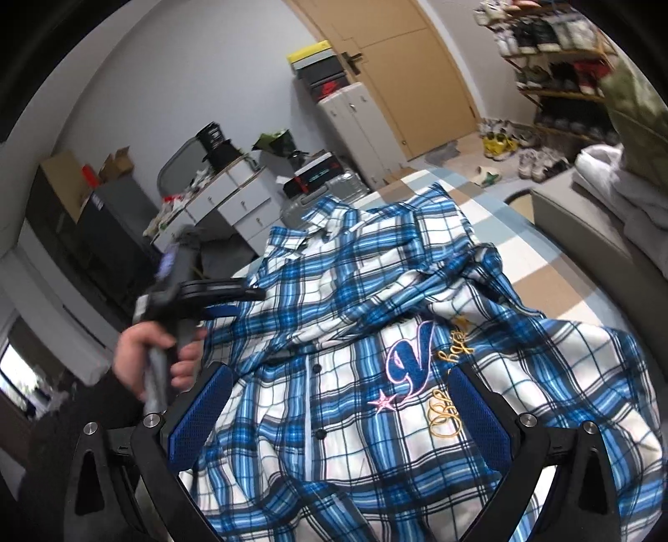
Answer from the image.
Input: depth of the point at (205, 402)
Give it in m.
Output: Roughly 0.079 m.
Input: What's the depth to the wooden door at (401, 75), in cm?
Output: Roughly 135.8 cm from the viewpoint.
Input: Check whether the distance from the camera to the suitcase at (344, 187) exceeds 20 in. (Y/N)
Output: Y
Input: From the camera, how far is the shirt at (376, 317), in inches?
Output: I'd estimate 10.5 in.
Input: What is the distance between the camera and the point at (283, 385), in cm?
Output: About 29.8 cm from the camera.
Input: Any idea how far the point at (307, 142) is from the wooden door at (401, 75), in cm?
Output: Around 88.3 cm.
